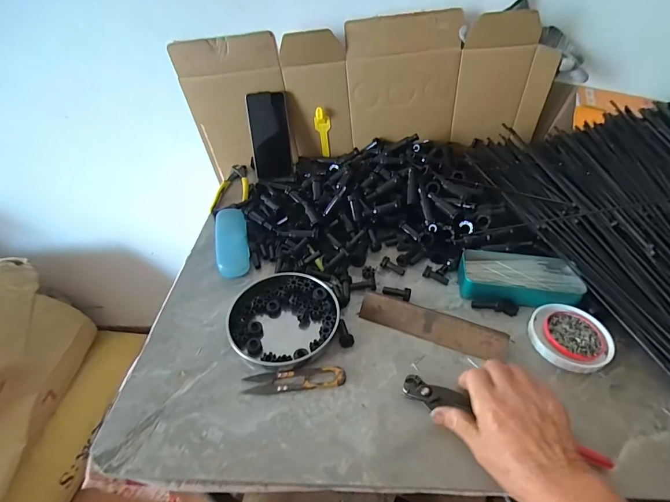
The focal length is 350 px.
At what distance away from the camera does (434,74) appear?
665mm

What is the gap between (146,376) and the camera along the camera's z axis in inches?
16.94

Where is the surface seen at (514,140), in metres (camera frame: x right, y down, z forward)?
(0.337, -0.208, 0.660)

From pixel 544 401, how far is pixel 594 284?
23.3cm

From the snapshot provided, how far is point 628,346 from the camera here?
1.418 feet

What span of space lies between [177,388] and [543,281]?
49.2 cm

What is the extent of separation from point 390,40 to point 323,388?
0.58 metres

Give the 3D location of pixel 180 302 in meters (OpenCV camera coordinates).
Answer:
(-0.225, 0.075, 0.511)

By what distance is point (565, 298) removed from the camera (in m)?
0.47

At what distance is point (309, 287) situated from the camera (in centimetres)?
49.1

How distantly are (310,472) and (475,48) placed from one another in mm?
696

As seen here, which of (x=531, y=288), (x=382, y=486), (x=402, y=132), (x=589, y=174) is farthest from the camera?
(x=402, y=132)

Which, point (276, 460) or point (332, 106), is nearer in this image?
point (276, 460)

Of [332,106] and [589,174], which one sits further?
[332,106]

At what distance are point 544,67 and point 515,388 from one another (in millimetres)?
583

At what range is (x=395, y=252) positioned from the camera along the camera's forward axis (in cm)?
58.4

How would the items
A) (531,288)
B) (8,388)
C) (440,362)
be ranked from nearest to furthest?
1. (440,362)
2. (531,288)
3. (8,388)

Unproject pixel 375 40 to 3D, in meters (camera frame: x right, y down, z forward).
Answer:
(0.072, -0.373, 0.621)

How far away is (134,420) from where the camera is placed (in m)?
0.39

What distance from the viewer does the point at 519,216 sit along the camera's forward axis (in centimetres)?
54.9

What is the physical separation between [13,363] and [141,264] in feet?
1.58

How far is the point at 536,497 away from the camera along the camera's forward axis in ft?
0.92
